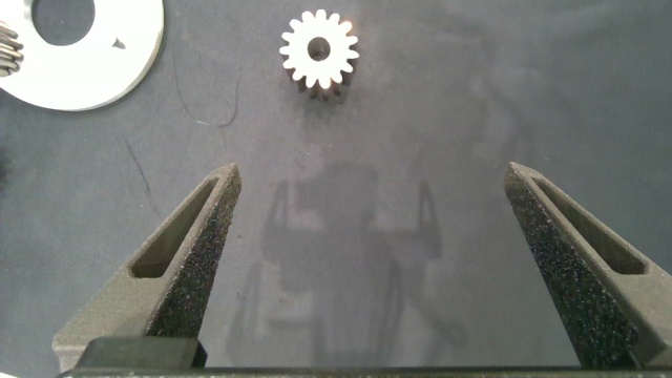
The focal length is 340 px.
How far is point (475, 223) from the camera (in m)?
0.254
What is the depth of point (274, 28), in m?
0.247
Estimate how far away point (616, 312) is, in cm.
7.2
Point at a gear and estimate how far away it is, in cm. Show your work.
Location: (318, 54)
Opposite edges: (284, 40), (353, 67)
Span in pixels = √((353 - 284)² + (67 - 40)²) = 74 px
Physical span ≈ 4.7 cm
Depth = focal length × physical span / span in pixels = 340 × 4.7 / 74 = 21.6 cm
